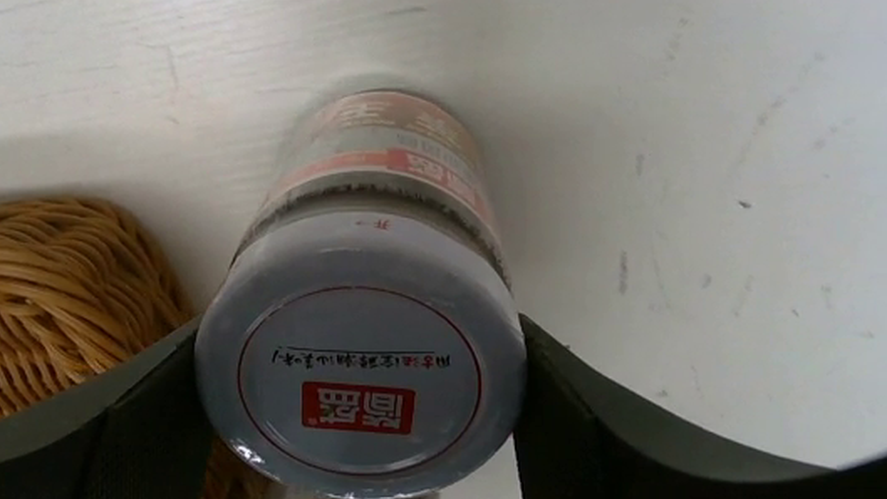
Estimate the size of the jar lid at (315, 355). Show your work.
Real span ≈ 5.9 cm
Edge pixels: (197, 355), (523, 355)
Span in the image = 523 − 197 = 326 px
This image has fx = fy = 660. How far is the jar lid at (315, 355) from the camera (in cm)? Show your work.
Depth = focal length × real span ÷ span in the image = 660 × 5.9 ÷ 326 = 11.9 cm
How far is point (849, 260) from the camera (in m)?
0.216
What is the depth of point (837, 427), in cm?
24.9
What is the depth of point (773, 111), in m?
0.193
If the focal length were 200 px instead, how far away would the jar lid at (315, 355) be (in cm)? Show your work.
Depth = focal length × real span ÷ span in the image = 200 × 5.9 ÷ 326 = 3.6 cm
